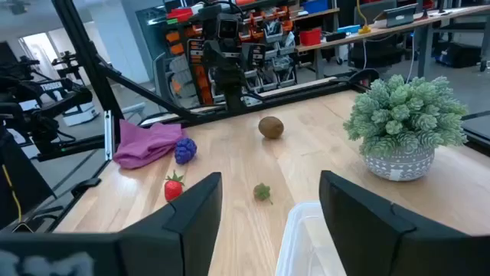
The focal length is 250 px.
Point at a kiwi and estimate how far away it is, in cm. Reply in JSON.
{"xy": [271, 126], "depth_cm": 55.1}
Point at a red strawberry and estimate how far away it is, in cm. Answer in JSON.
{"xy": [174, 184], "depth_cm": 44.3}
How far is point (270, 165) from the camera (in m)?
0.476
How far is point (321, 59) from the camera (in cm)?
274.6
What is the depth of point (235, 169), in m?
0.492
